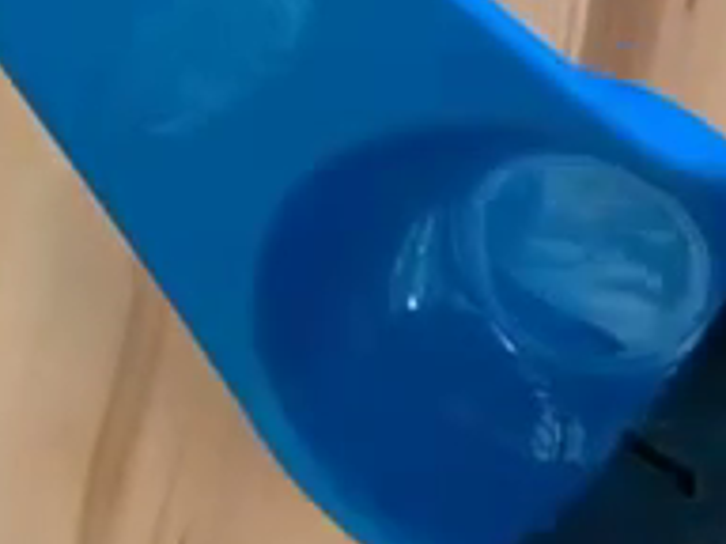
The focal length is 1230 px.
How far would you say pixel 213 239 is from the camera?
0.365 feet

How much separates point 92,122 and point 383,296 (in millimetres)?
28

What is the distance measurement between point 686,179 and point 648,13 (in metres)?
0.209

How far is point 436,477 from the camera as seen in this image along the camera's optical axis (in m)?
0.118

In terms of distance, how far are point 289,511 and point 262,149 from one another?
210 millimetres

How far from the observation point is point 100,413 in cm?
32.3

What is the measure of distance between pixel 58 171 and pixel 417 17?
0.820 ft

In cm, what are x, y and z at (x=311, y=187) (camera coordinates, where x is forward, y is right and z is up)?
(10.6, -0.4, 0.7)

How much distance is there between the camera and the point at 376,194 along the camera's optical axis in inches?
4.20

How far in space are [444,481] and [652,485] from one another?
51 millimetres

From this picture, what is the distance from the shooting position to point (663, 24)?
0.290 m

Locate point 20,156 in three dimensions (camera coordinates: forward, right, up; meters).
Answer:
(0.338, -0.082, 0.030)

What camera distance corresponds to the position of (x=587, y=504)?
68mm

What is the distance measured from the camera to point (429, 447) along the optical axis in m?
0.117

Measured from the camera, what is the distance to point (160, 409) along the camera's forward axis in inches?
12.52

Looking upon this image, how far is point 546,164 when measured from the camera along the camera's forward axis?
0.336 ft

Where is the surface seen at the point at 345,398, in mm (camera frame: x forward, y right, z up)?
(118, -1, -11)
